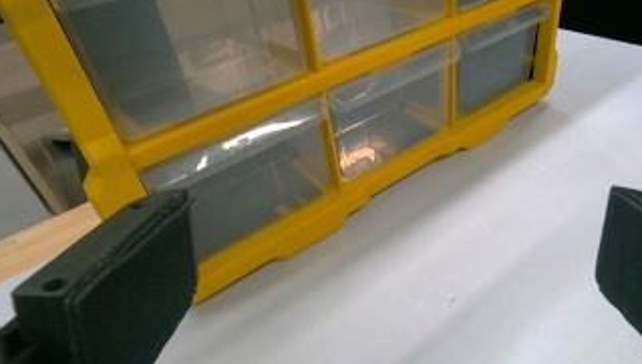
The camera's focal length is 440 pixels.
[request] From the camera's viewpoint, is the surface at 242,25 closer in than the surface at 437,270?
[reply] yes
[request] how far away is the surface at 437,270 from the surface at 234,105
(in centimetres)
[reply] Around 16.5 centimeters, point to point.
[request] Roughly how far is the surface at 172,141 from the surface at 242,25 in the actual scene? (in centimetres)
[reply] Approximately 7.2 centimeters.
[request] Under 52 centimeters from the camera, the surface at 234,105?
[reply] yes
